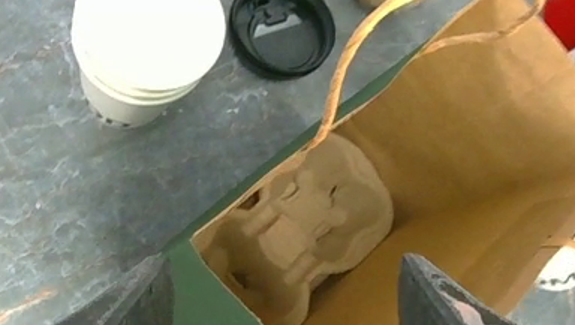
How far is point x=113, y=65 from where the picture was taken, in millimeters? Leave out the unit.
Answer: 374
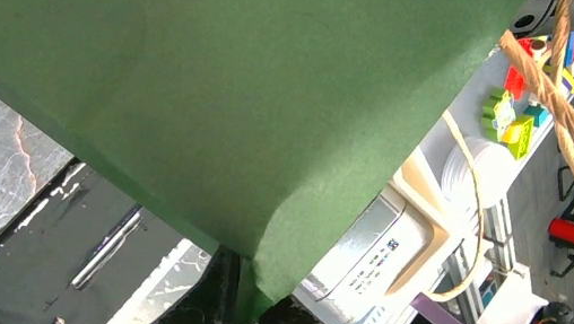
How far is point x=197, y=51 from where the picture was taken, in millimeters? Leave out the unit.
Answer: 120
